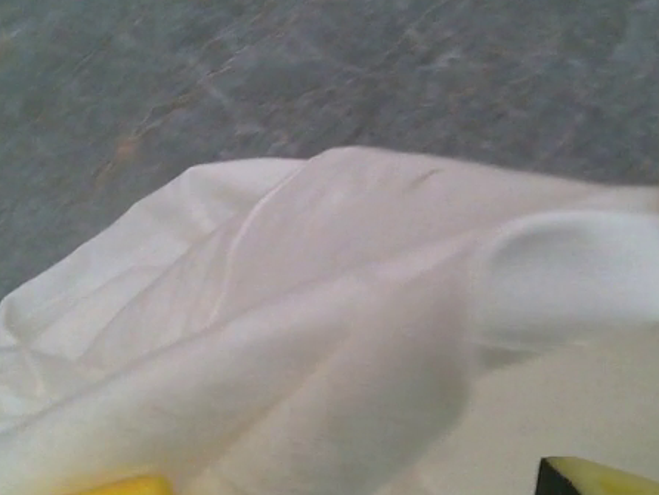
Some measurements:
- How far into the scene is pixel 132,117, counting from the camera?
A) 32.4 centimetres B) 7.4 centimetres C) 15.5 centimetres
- A) 32.4 centimetres
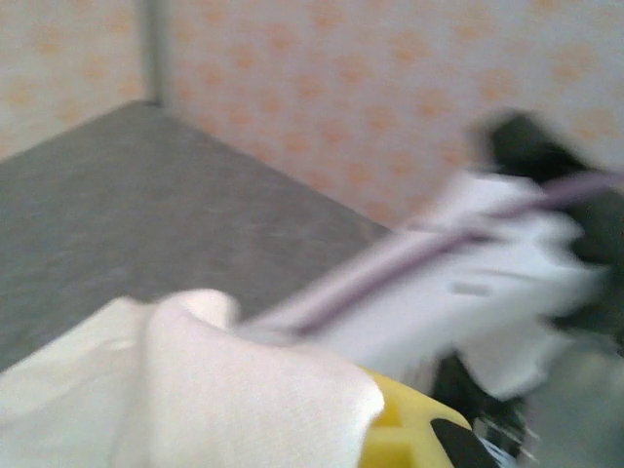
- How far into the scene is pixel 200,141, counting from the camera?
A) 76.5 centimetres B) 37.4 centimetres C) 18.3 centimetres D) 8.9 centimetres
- A) 76.5 centimetres
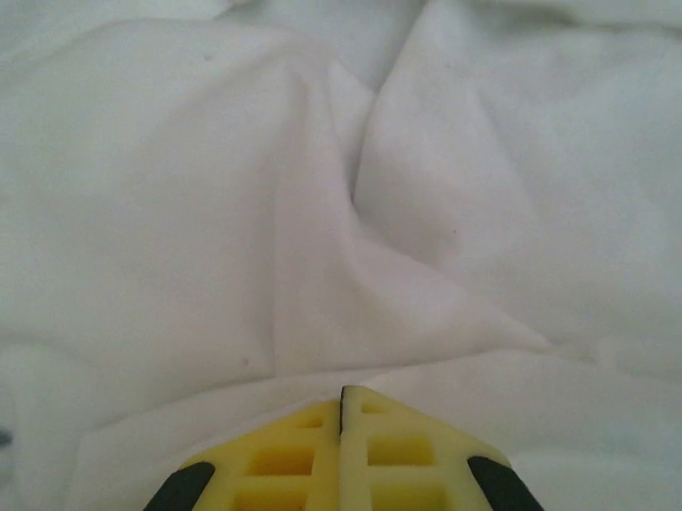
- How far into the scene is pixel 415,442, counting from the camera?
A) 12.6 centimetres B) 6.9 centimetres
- B) 6.9 centimetres
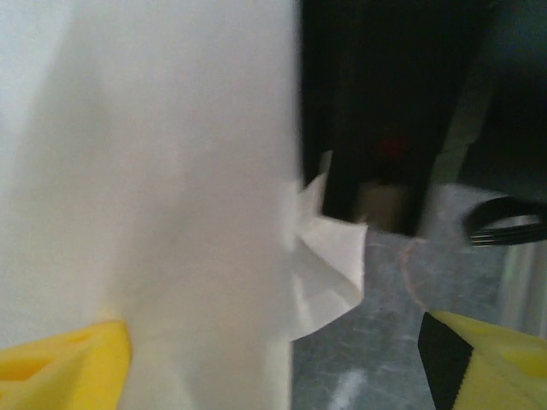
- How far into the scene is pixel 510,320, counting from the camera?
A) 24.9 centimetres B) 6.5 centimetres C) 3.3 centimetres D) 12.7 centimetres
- A) 24.9 centimetres
